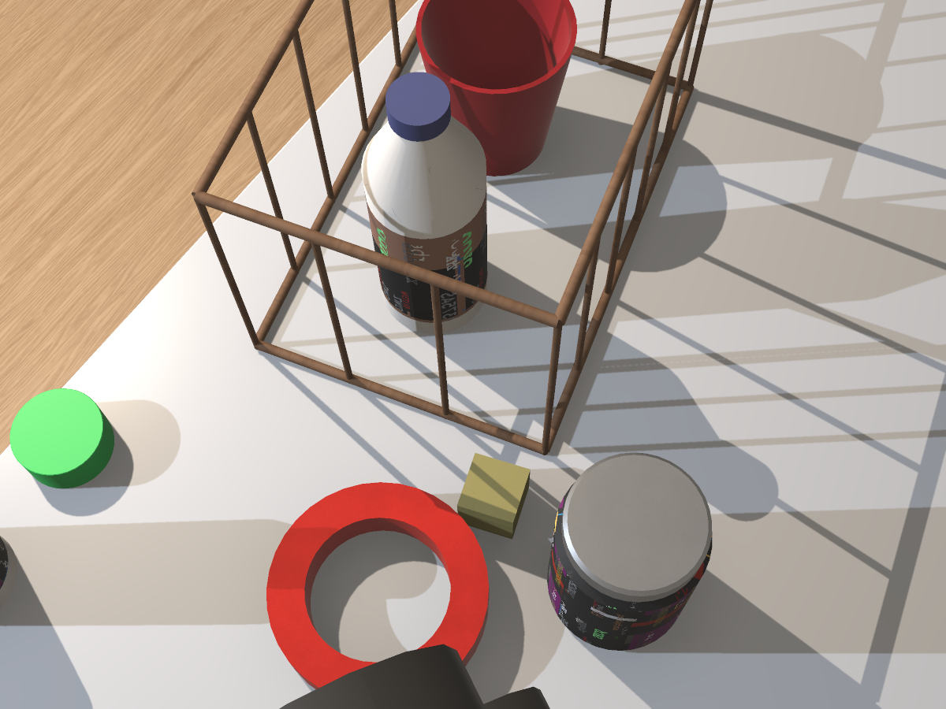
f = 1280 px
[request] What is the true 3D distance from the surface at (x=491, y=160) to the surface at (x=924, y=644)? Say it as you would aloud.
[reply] Thirty-seven centimetres
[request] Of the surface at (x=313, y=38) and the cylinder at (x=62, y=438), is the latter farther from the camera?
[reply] No
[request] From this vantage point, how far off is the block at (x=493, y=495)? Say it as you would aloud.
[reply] Sixty-eight centimetres
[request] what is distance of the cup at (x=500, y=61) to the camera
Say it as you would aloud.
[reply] Seventy-nine centimetres
